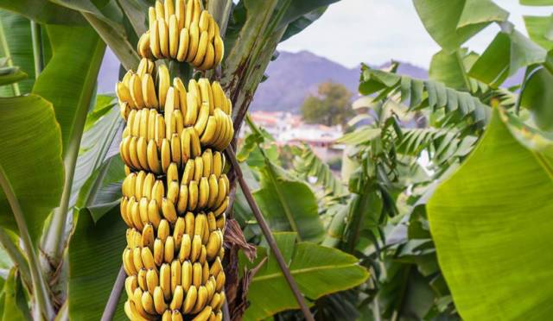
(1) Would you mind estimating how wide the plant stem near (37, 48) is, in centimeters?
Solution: Around 4 cm across.
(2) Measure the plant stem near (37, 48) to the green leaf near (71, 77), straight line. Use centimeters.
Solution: 38 cm or so.
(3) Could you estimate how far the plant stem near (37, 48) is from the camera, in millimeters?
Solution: The plant stem near (37, 48) sits about 3469 mm away.
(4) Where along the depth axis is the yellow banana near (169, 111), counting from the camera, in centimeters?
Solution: It's 238 cm away.
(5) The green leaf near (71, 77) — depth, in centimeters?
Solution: 320 cm.
